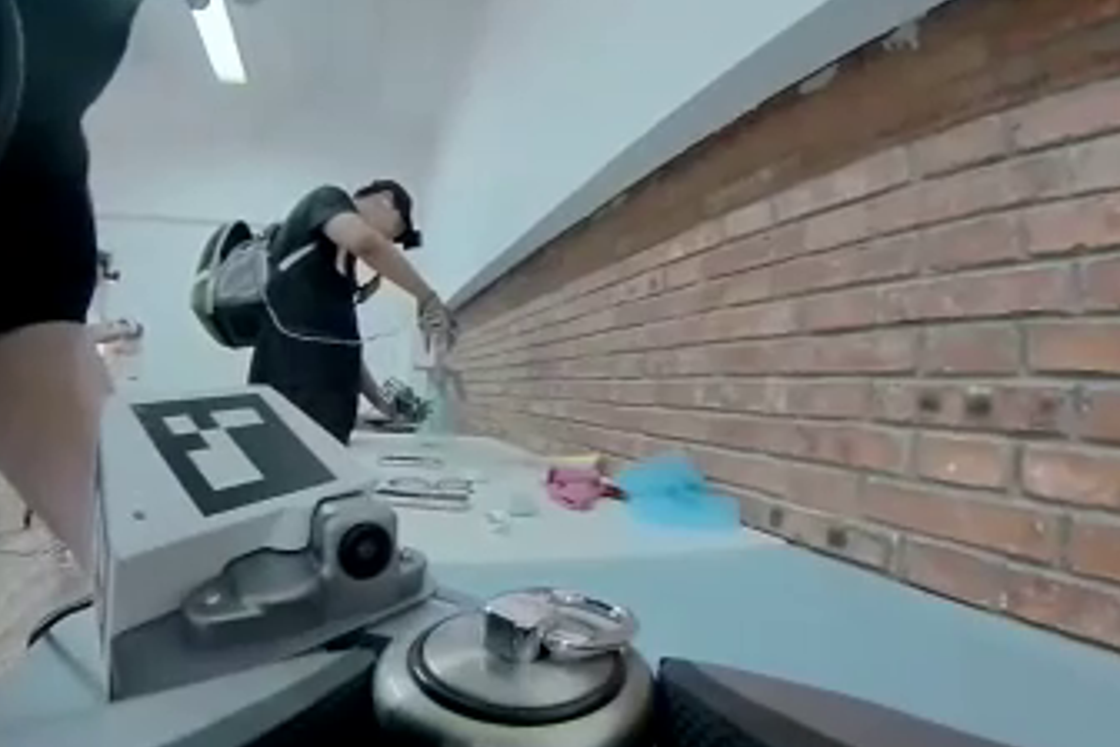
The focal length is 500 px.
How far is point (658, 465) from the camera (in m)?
0.833
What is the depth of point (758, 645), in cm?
38.5
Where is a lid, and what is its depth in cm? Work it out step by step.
Pixel: (521, 658)
Edges: (411, 655), (625, 655)
Size in pixels = 625 - 411 = 214 px
True size ≈ 4.0 cm
Distance = focal length × true size / size in pixels = 500 × 4.0 / 214 = 9.3 cm
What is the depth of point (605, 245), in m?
1.190
